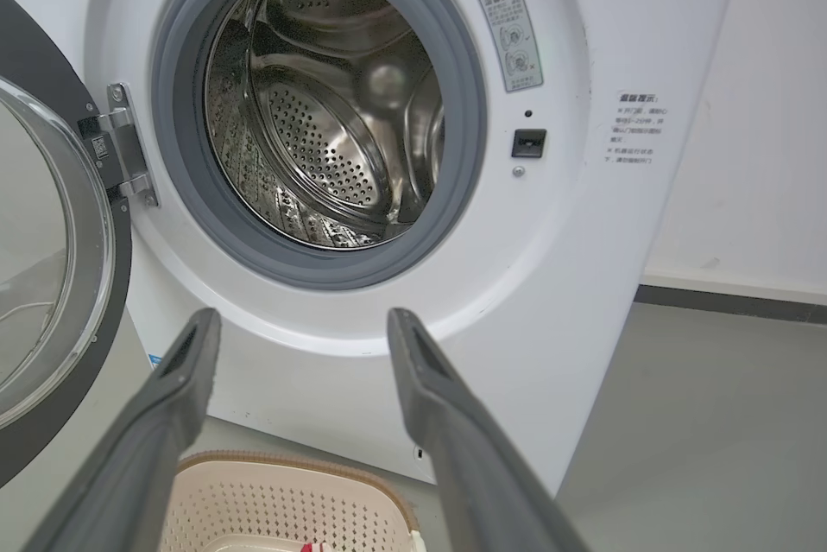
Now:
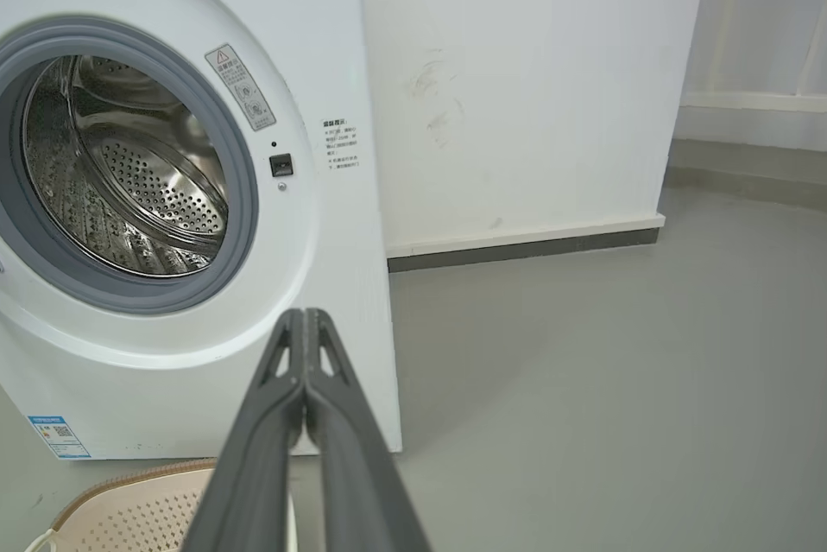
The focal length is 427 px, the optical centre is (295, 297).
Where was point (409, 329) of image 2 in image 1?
hidden
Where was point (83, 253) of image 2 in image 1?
[239, 203]
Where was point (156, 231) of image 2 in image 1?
[304, 192]
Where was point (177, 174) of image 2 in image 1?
[343, 133]
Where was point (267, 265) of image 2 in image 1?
[459, 264]
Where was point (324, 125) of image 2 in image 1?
[620, 99]
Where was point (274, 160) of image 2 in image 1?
[520, 135]
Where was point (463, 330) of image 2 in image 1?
[636, 382]
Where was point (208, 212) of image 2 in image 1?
[364, 181]
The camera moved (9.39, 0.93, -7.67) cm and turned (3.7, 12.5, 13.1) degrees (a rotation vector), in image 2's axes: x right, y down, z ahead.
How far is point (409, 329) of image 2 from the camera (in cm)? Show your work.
In image 1: hidden, so can't triangulate
Depth by eye ≈ 95.5 cm
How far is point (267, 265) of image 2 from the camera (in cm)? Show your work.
In image 1: (459, 264)
Lens distortion: small
Without the rotation = (459, 264) rotated by (-3.7, -12.5, -13.1) degrees = (351, 269)
Parallax in x = 351 - 267 = 84 px
Pixels from centre = 351 - 295 = 56 px
Depth = (focal length * move right - pixels from centre * move ahead) / parallax = (427 * 9.39 - 56 * (-7.67)) / 84 = (4009.53 - (-429.52)) / 84 = 4439.05 / 84 = 52.8 cm
